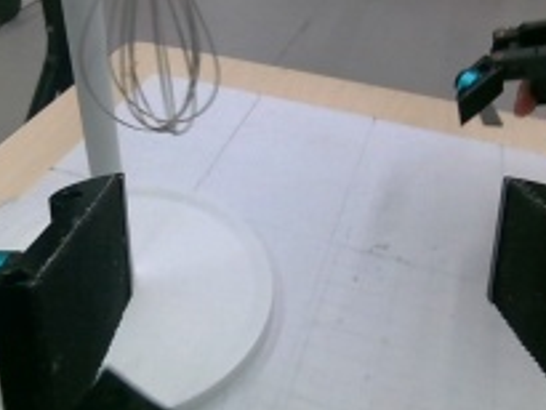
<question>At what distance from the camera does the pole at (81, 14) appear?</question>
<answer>~28 cm</answer>
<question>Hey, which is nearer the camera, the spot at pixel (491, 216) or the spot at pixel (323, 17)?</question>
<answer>The spot at pixel (491, 216)</answer>
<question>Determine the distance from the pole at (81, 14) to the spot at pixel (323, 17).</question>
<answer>~226 cm</answer>
